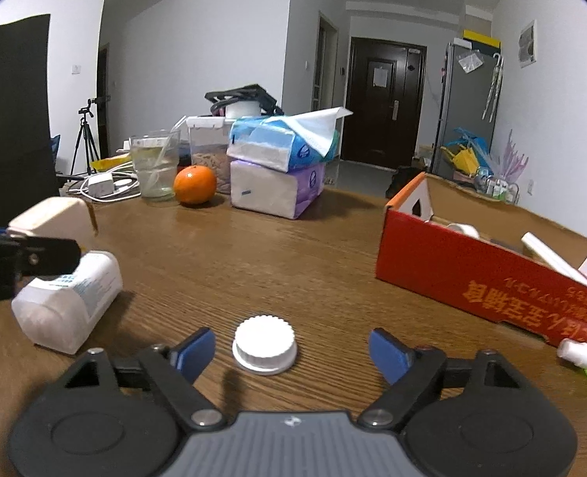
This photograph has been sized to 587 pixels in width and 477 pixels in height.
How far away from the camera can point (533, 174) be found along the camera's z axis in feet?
4.176

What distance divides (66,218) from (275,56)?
2.743 m

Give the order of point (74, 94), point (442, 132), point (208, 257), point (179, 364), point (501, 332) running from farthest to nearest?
point (442, 132) > point (74, 94) > point (208, 257) > point (501, 332) > point (179, 364)

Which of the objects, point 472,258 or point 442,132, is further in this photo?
point 442,132

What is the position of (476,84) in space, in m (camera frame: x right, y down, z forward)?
(1.721, -1.507, 2.089)

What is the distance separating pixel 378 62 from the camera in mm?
3778

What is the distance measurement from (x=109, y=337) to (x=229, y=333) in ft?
0.302

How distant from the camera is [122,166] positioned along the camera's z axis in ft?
1.731

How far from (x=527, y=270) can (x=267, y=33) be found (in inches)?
111.97

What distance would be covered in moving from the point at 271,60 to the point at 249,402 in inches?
110.13

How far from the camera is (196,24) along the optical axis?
2.372 meters

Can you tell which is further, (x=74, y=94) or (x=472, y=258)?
(x=74, y=94)

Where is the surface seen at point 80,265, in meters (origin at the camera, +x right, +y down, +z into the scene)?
(-0.163, 0.017, 0.179)

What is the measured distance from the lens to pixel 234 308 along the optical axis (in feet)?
0.716

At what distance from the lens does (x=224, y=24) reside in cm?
228.9

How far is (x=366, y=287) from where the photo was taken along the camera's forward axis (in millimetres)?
254

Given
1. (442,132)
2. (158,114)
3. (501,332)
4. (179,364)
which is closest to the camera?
(179,364)

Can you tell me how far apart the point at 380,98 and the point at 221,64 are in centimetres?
257.7

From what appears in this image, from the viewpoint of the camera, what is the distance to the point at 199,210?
393 millimetres

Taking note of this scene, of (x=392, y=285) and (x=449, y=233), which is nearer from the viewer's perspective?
(x=449, y=233)

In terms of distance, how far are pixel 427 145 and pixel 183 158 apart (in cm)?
439.8

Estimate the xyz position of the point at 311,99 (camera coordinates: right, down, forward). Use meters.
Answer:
(0.213, -1.639, 3.163)

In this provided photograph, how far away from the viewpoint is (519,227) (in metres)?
0.346
